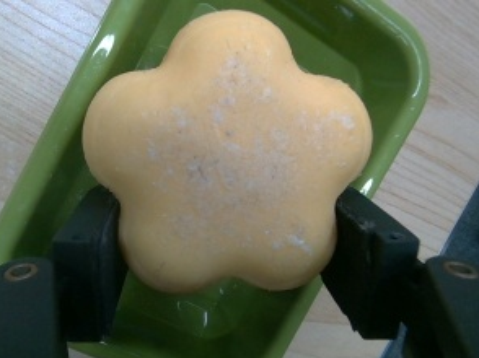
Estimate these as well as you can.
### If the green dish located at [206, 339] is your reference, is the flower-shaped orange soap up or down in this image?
Up

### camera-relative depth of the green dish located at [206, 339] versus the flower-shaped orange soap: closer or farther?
Farther

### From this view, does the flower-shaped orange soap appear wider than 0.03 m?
Yep

